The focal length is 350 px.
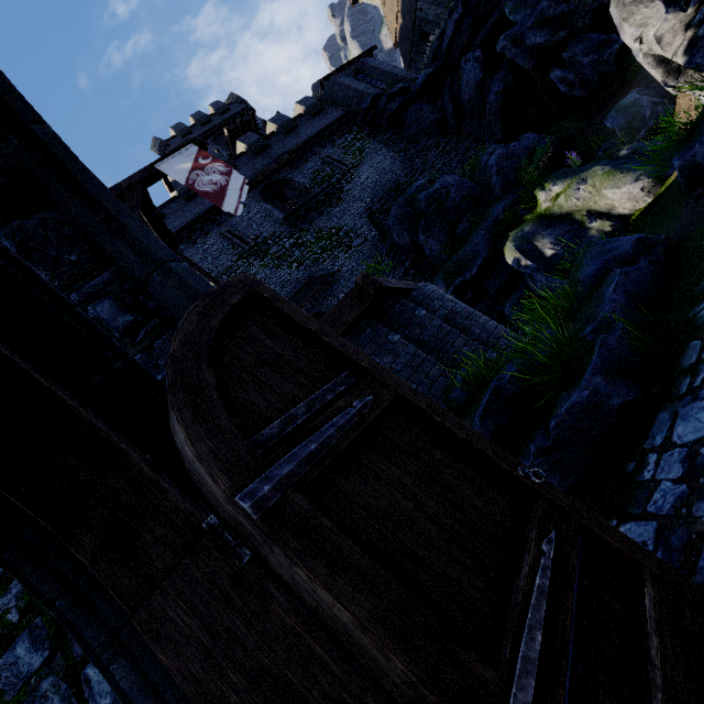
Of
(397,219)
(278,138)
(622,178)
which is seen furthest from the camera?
(278,138)

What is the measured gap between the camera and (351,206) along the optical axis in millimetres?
22625

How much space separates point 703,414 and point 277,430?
3096 mm

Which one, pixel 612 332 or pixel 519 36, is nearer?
pixel 612 332

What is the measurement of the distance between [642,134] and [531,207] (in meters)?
3.68

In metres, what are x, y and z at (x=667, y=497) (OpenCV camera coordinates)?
(2.20, 1.02, 2.46)

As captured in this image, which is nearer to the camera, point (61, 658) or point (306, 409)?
point (306, 409)

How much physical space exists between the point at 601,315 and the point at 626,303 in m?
0.39

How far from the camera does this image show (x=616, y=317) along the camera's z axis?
4043mm

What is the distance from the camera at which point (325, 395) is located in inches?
84.7

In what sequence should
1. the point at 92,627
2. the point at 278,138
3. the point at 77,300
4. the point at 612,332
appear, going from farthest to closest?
the point at 278,138, the point at 612,332, the point at 77,300, the point at 92,627

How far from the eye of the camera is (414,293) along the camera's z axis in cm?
745

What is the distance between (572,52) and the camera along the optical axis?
1641cm

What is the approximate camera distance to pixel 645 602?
66.3 inches

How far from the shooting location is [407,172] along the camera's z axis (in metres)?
23.5

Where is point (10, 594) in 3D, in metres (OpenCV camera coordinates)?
(-2.34, 1.66, 2.42)

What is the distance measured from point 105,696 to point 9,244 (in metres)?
3.62

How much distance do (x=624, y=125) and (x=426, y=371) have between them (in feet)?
43.1

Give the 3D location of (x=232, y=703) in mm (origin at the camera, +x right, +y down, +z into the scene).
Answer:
(-437, 1288, 1290)

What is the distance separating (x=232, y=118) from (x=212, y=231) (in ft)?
75.5

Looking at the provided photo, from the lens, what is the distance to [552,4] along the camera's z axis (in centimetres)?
1680

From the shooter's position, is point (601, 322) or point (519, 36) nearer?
point (601, 322)

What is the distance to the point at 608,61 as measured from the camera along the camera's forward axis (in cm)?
1507
